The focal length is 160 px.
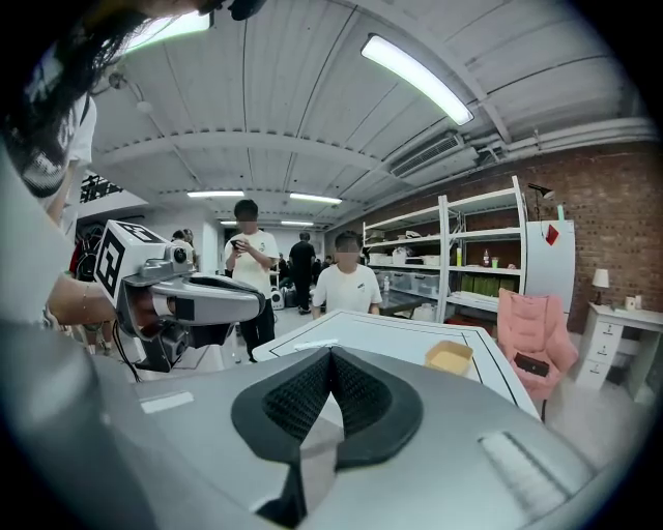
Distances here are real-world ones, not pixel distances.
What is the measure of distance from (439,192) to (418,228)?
881 mm

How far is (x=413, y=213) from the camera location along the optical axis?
2.457 metres

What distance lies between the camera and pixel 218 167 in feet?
8.034

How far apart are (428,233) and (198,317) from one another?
3.575m

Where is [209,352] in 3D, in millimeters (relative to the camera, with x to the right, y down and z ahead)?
(-1574, 1078, 1589)

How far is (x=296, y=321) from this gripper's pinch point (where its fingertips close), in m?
3.038

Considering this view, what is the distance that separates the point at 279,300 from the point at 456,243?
3.676 meters

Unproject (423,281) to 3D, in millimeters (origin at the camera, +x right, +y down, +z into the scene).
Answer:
(1446, 182, 2254)

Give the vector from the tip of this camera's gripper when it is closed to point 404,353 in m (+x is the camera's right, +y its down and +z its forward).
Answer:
(0.267, 0.245, 0.380)

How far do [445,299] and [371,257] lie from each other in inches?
78.18

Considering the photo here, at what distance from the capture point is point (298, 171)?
304.0cm

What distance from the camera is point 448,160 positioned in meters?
1.795

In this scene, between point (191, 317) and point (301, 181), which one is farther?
point (301, 181)

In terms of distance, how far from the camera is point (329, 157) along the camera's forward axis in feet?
7.533

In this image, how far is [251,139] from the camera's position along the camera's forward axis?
1.762 m

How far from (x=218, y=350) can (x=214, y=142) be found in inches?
106.24

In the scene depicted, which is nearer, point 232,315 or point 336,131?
point 232,315

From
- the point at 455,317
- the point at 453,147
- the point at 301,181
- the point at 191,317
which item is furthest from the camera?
the point at 301,181

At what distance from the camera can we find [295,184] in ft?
12.027

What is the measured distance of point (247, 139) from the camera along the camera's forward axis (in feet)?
5.715

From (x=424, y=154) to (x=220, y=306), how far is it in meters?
3.021

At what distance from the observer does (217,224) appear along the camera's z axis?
5.384 m

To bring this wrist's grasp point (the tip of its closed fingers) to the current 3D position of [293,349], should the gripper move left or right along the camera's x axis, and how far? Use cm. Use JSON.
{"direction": "left", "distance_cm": 12.8}

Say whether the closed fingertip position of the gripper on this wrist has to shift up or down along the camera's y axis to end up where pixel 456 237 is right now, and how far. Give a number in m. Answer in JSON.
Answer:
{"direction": "up", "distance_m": 0.493}

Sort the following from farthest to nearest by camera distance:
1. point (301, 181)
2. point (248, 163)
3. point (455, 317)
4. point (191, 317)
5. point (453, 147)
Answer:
point (301, 181), point (248, 163), point (455, 317), point (453, 147), point (191, 317)

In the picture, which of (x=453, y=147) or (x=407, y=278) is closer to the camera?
(x=453, y=147)

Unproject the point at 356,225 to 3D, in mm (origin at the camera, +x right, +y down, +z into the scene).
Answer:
(939, -1623, 5561)
